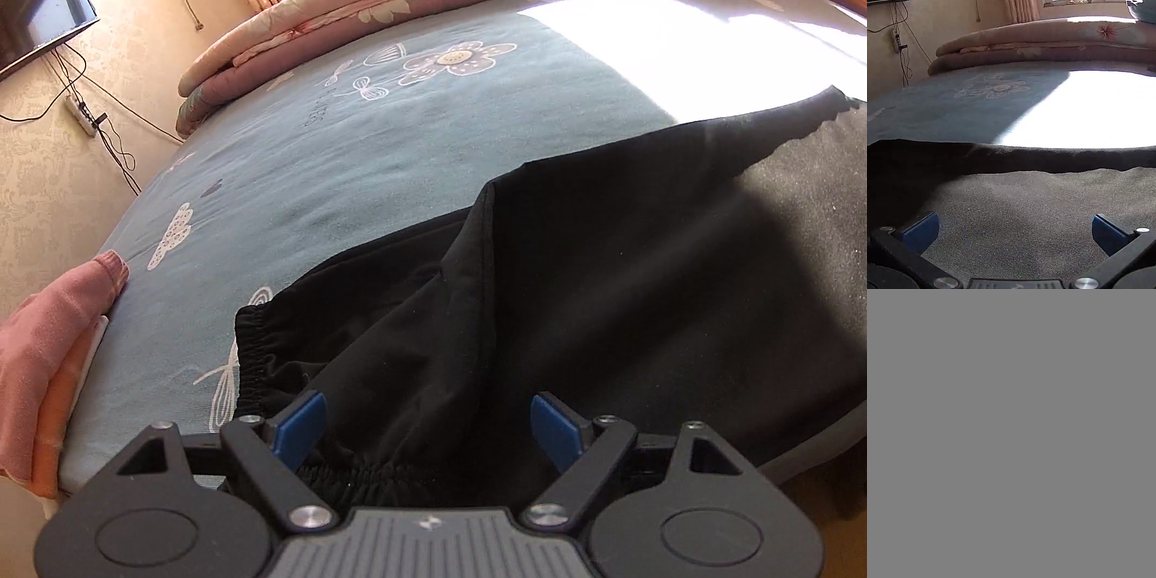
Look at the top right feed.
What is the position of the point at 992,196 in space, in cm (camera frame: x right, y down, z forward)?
(-2.1, 5.6, 25.3)

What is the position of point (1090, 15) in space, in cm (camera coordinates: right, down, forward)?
(82.1, -138.8, 218.1)

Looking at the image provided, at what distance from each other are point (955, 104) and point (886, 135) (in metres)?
0.199

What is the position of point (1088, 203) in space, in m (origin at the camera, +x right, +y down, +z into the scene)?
(0.075, 0.057, 0.217)

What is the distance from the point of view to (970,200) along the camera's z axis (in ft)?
0.827

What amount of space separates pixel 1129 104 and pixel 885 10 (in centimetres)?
185.7

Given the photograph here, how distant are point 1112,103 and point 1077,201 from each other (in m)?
0.308

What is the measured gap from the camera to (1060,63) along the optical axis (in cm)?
95.2

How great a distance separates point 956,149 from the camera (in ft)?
1.109

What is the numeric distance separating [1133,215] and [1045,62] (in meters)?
0.922

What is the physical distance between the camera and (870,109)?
83.0 centimetres

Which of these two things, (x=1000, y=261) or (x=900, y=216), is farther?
(x=900, y=216)

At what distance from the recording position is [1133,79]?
61.1cm

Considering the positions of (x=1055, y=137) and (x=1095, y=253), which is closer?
(x=1095, y=253)

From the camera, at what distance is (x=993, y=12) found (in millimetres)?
2488

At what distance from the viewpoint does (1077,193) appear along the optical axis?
0.768 ft

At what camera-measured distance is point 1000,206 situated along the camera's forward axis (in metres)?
0.236

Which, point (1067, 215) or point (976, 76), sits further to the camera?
point (976, 76)

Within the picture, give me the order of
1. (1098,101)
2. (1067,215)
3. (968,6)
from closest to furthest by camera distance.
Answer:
(1067,215) < (1098,101) < (968,6)

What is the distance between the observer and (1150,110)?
40.5 centimetres

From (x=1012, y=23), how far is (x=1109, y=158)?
104.75 inches

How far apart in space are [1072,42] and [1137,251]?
1.072m

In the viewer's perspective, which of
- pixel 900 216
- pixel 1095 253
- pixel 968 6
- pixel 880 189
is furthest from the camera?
pixel 968 6
